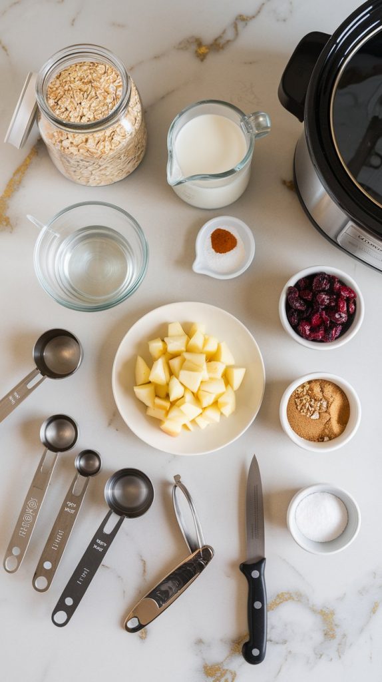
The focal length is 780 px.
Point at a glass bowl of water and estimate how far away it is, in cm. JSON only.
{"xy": [91, 256], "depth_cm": 81.1}
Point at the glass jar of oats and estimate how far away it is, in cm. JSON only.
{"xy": [89, 114], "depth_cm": 69.9}
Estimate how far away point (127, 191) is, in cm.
81.2
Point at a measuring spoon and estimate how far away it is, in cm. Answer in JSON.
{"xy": [120, 503], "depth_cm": 78.8}
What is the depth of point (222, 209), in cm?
80.8
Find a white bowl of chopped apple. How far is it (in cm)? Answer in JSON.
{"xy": [188, 378], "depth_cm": 75.6}
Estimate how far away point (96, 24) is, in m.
0.81
